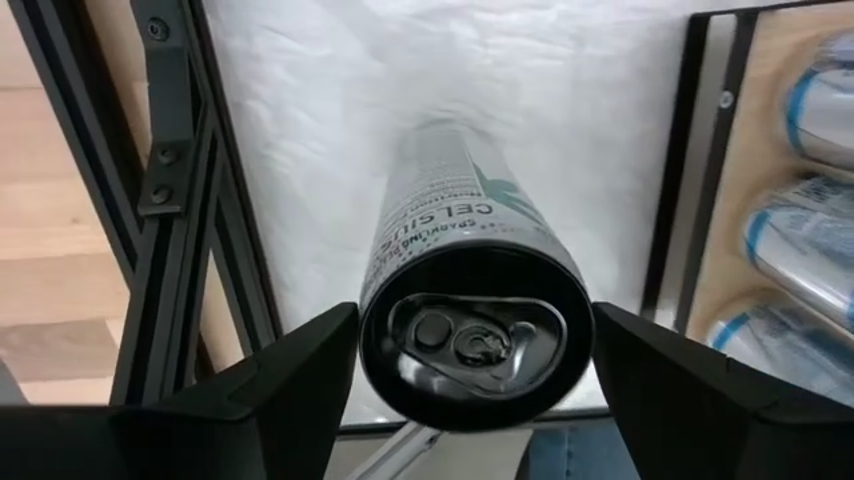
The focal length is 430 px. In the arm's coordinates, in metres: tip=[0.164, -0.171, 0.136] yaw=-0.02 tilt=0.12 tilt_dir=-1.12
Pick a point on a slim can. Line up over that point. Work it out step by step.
Slim can: at (475, 334)
Where the gripper would land: (470, 319)
Gap right in the image ≈ 0.000 m
Gap up in the image ≈ 0.003 m
Image right, in the arm's axes = (cos(yaw), sin(yaw)) = (cos(-0.02), sin(-0.02)) = (1.000, -0.020)
Image up, in the arm's axes = (-sin(yaw), cos(yaw)) = (0.020, 1.000)
Move = gap right × image right + gap up × image up = 0.000 × (1.000, -0.020) + 0.003 × (0.020, 1.000) = (0.000, 0.003) m
New position = tip + move = (0.164, -0.171) + (0.000, 0.003) = (0.164, -0.168) m
Distance to move = √(0.000² + 0.003²) = 0.003 m
Lined up to begin with (within 0.02 m)? 0.003 < 0.02, so yes
